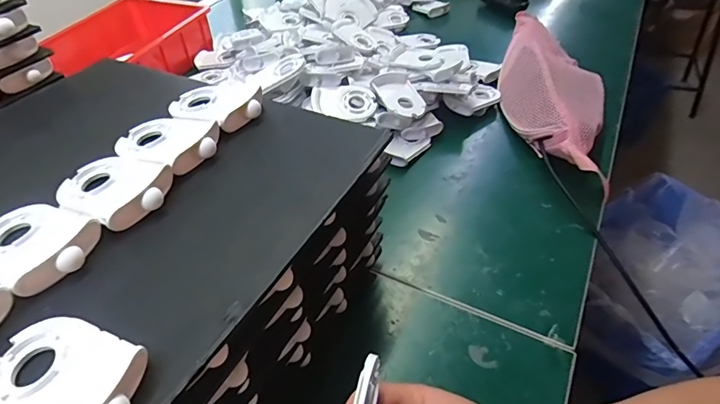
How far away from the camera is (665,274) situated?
103.1 cm

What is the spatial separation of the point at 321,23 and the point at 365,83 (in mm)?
262

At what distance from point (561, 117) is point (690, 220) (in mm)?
906

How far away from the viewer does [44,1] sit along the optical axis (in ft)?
3.632

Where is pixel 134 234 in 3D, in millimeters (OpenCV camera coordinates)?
(-153, 22, 290)

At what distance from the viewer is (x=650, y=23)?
1.553 meters

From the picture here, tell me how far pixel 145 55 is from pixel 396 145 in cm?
43.9

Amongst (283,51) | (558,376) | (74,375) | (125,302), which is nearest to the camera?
(74,375)

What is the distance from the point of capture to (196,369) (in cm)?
22.0

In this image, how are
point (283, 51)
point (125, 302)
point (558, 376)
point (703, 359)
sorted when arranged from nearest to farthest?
point (125, 302) → point (558, 376) → point (283, 51) → point (703, 359)

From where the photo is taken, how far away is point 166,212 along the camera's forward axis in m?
0.308

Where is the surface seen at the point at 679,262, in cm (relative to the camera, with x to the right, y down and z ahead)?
(74.8, 14.0, 102.8)

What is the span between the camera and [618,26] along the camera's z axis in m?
0.791

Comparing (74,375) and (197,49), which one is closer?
(74,375)

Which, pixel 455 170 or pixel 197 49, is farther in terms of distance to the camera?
pixel 197 49

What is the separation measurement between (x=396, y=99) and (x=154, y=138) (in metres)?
0.338

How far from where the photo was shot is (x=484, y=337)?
1.303ft

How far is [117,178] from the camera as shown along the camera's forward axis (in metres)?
0.312

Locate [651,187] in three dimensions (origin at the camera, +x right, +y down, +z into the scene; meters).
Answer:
(0.811, -0.040, 1.222)

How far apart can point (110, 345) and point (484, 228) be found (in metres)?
0.388

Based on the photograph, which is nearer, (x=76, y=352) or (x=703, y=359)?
(x=76, y=352)

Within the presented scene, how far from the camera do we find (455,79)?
26.19 inches

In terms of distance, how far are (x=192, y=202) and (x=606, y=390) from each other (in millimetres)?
1103
